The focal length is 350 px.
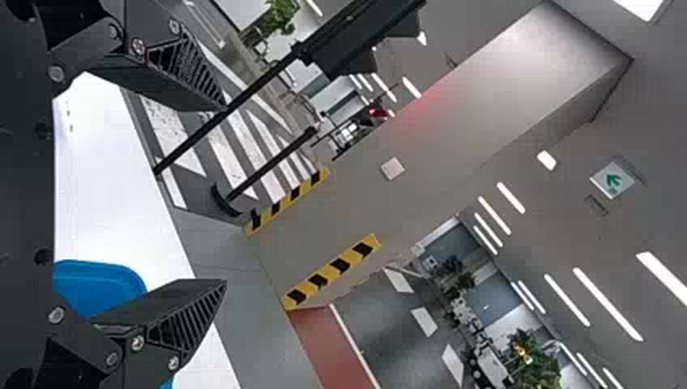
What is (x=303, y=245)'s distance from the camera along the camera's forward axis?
8.121 feet

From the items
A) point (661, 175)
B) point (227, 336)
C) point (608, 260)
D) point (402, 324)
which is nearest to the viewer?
point (227, 336)

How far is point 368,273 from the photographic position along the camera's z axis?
113.00 inches

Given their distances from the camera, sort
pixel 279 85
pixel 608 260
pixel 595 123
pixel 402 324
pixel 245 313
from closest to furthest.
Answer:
pixel 245 313 → pixel 595 123 → pixel 608 260 → pixel 402 324 → pixel 279 85

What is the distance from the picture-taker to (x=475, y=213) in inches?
350.59

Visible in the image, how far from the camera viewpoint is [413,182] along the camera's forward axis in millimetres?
2330

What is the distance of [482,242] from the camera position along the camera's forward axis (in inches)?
398.09

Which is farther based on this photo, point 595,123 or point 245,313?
point 595,123

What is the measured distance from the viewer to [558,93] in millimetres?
2167

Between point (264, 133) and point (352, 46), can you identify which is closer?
point (352, 46)

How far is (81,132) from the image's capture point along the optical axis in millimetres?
556

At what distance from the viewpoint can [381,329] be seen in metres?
4.177

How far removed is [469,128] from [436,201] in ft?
1.714

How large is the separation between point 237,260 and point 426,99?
1.693 meters

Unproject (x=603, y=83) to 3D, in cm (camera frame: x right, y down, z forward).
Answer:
(161.2, -69.4, 220.8)

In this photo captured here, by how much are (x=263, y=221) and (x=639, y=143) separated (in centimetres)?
278.5

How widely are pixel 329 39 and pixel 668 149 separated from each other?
2.324m

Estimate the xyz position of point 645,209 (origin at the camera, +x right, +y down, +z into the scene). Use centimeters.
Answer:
(252.9, 14.5, 297.3)

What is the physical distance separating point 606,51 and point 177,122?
123.38 inches

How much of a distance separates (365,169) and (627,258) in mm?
3406

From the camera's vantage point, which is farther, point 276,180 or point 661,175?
point 276,180

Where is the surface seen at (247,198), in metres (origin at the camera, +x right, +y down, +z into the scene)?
(-0.917, 0.051, 3.169)

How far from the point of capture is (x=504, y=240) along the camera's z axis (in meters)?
8.568
